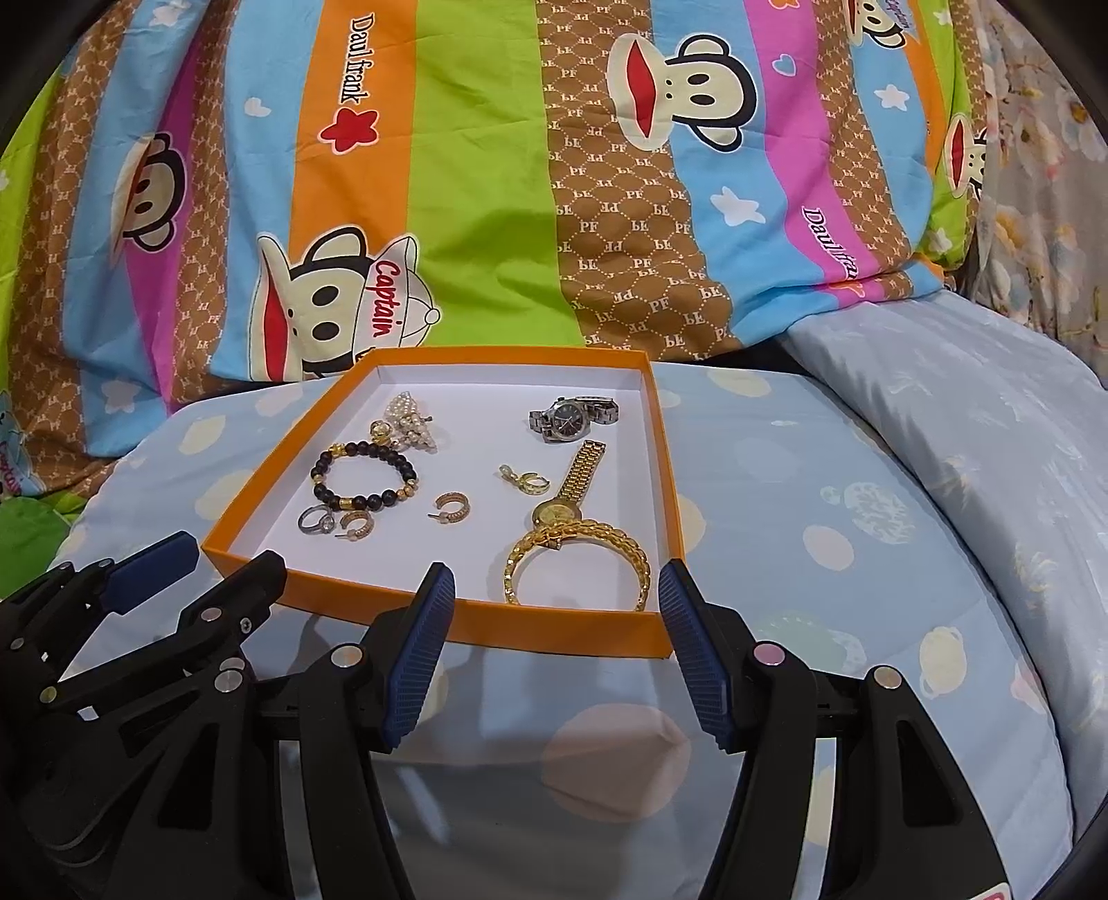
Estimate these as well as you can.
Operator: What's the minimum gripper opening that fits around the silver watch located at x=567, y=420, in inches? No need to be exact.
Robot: 1 in
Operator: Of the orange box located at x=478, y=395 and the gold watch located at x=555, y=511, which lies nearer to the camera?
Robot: the gold watch
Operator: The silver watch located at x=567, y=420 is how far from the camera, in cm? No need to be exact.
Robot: 25 cm
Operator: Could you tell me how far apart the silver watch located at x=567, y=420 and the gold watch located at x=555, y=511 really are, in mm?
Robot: 70 mm
